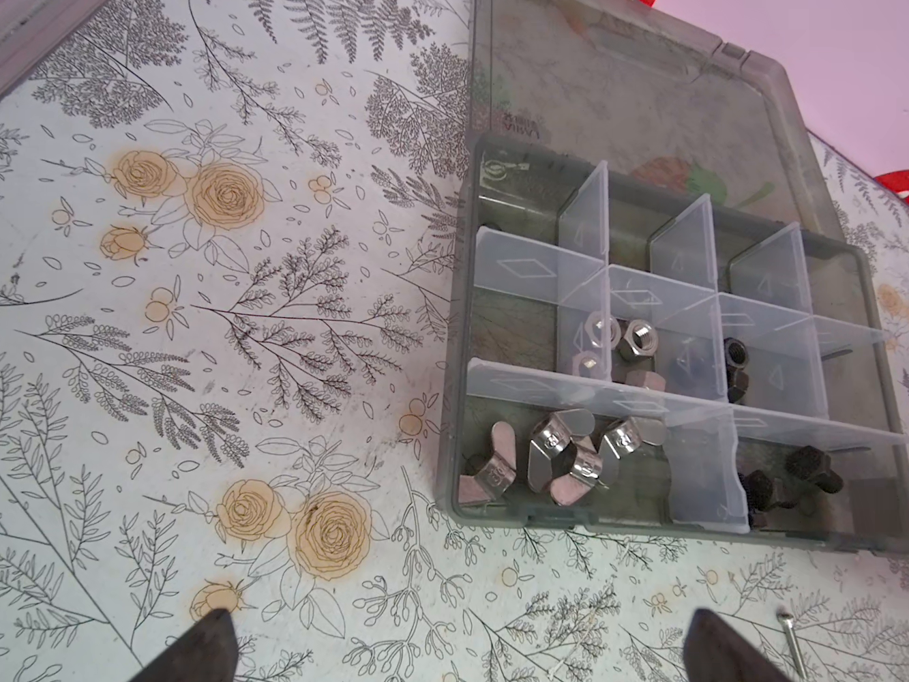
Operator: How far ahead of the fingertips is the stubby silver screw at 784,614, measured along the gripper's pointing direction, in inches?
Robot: Roughly 5 in.
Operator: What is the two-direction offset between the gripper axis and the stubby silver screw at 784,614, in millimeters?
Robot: To line the gripper up with the stubby silver screw at 784,614 in its own frame, it should move 199 mm right and 171 mm down.
